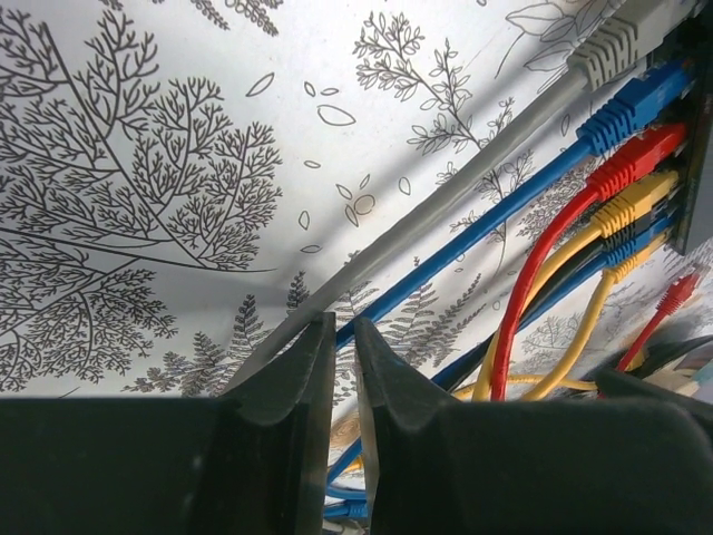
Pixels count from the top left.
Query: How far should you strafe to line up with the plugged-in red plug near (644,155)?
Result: Around 10.6 centimeters right.
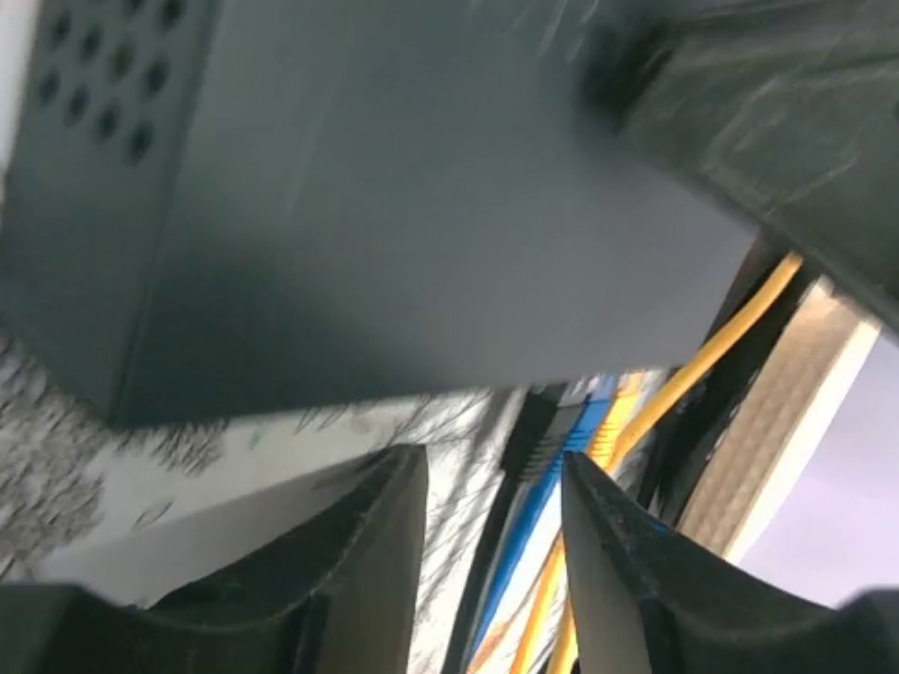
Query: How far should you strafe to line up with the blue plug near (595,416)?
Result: Around 2.5 centimeters right.
